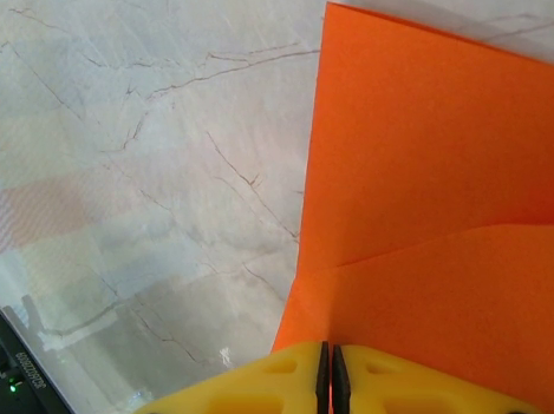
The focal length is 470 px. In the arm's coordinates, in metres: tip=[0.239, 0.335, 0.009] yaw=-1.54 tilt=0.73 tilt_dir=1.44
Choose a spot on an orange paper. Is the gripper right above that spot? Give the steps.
Orange paper: pixel (506, 227)
Where the gripper would land: (337, 362)
Gap right in the image: about 0.030 m
Gap up in the image: about 0.039 m
Image right, in the arm's axes = (cos(yaw), sin(yaw)) = (cos(-1.54), sin(-1.54)) = (0.031, -1.000)
Image up, in the arm's axes = (-sin(yaw), cos(yaw)) = (1.000, 0.031)
Move = gap right * image right + gap up * image up = 0.030 * (0.031, -1.000) + 0.039 * (1.000, 0.031) = (0.040, -0.029) m
Target = tip + move = (0.239, 0.335) + (0.040, -0.029) = (0.279, 0.306) m
Length of the move = sqrt(0.040^2 + (-0.029)^2) = 0.049 m
Lined up (within 0.02 m)? 0.049 >= 0.02, so no
